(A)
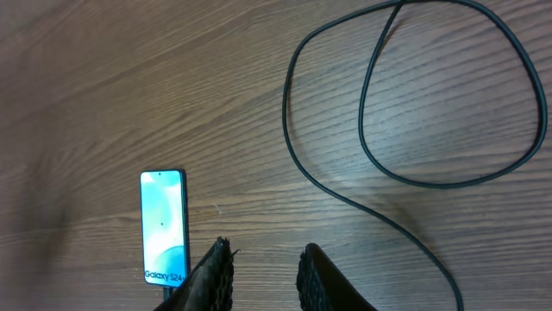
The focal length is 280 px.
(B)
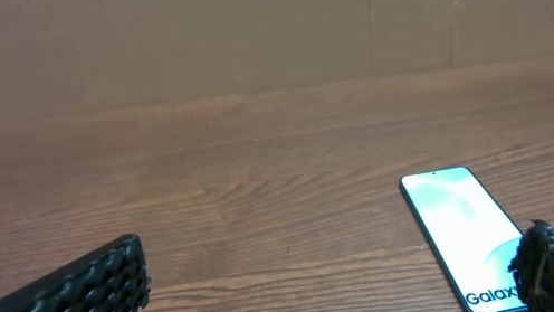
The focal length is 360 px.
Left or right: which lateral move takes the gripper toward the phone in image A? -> left
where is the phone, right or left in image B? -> right
